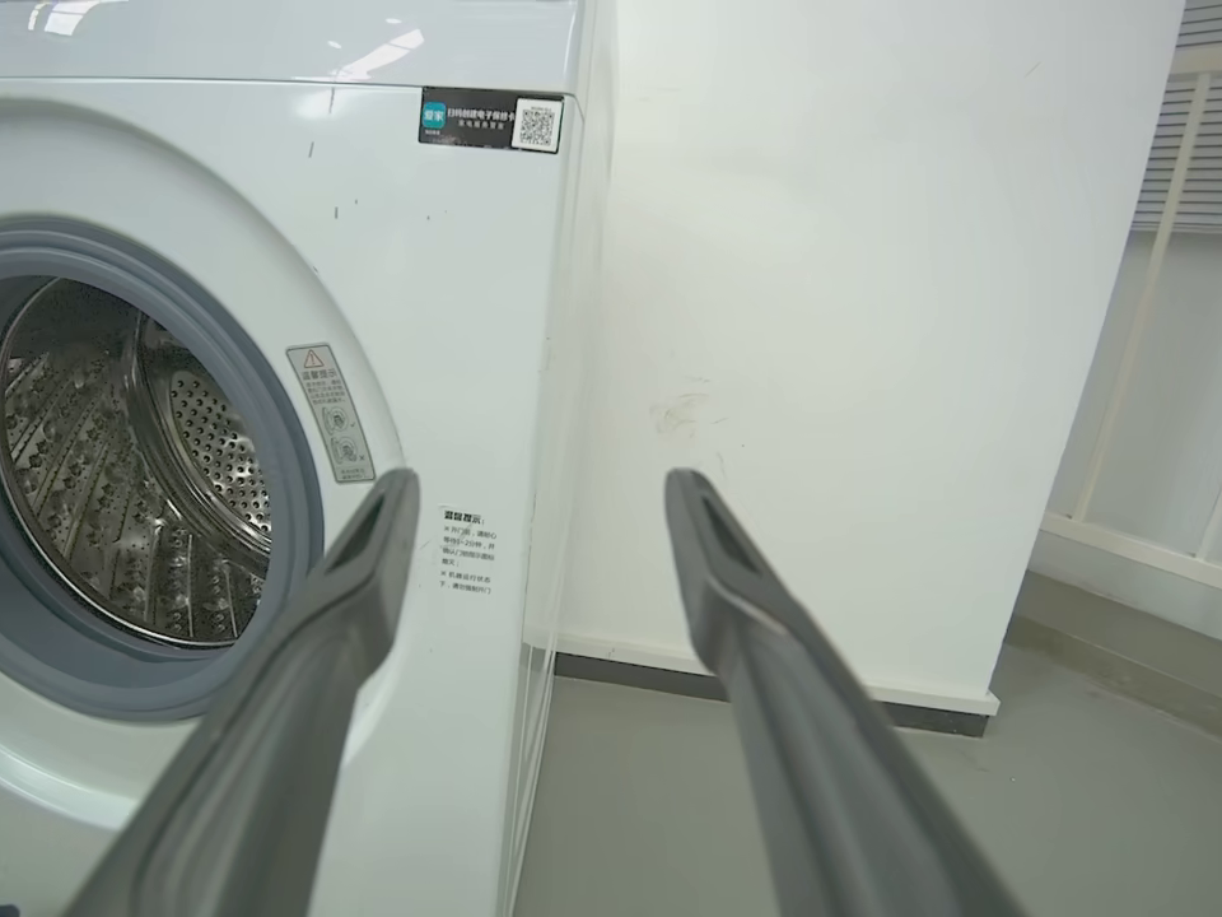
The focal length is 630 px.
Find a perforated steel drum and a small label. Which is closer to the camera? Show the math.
Perforated steel drum: at (131, 482), depth ~ 78.2 cm
Small label: at (312, 361), depth ~ 35.3 cm
Comparison: 35.3 < 78.2
Closer: small label
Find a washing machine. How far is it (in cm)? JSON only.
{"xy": [159, 250], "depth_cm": 35.0}
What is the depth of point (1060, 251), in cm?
81.0
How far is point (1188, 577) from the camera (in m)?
1.222
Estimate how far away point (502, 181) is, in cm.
29.7
